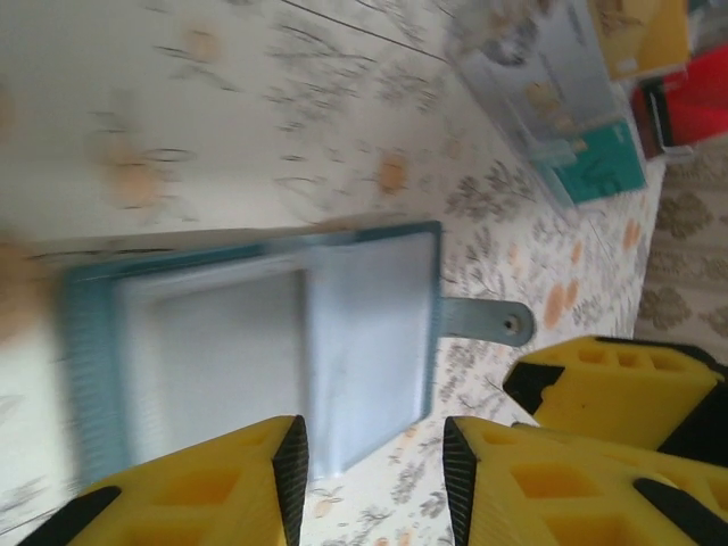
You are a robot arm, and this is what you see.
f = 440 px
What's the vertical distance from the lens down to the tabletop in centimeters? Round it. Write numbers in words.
Twelve centimetres
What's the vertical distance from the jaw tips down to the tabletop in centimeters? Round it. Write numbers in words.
Seven centimetres
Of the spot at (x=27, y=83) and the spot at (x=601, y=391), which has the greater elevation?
The spot at (x=601, y=391)
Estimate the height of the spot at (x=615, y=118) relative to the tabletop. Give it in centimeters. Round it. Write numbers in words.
Five centimetres
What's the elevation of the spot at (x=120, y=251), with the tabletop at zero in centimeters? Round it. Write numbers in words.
Zero centimetres
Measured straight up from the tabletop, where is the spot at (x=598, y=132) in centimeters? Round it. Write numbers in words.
Four centimetres
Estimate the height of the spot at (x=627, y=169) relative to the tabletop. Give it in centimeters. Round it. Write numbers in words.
Five centimetres
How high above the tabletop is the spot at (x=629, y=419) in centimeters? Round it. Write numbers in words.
Ten centimetres
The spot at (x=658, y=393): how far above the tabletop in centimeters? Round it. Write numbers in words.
Eleven centimetres
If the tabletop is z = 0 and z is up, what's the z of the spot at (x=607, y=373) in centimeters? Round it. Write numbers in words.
Nine centimetres
